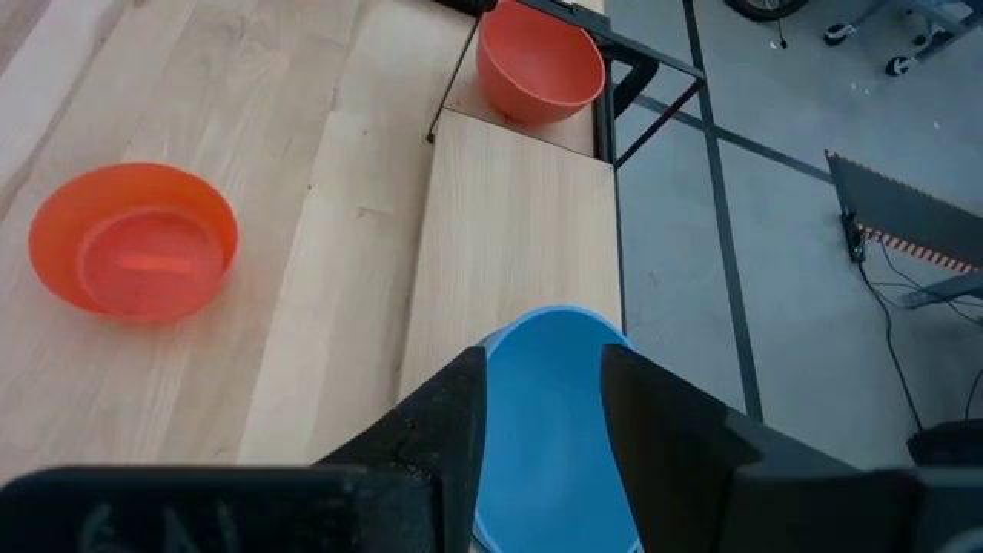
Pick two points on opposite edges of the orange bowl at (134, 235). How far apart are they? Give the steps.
True size ≈ 11.1 cm
Edges: (133, 163), (133, 318)
Size in the image = 318 - 163 = 155 px
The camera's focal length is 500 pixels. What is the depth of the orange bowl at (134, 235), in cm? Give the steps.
Distance from the camera = focal length · true size / size in the image = 500 · 11.1 / 155 = 35.8 cm
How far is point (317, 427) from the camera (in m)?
0.37
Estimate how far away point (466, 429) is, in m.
0.07
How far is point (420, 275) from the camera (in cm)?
40.8
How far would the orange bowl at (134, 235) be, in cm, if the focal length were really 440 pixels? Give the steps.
Distance from the camera = focal length · true size / size in the image = 440 · 11.1 / 155 = 31.5 cm
